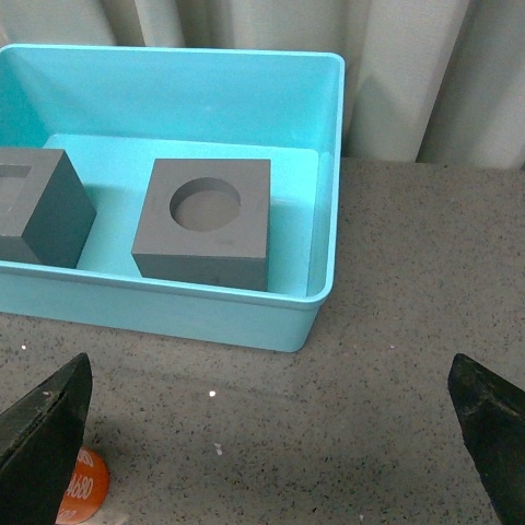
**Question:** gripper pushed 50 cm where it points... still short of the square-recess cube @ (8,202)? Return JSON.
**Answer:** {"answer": false}

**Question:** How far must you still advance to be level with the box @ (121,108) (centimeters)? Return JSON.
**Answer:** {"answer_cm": 38.5}

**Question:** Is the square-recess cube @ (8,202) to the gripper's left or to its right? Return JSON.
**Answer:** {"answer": "left"}

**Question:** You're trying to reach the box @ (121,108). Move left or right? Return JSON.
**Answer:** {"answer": "left"}

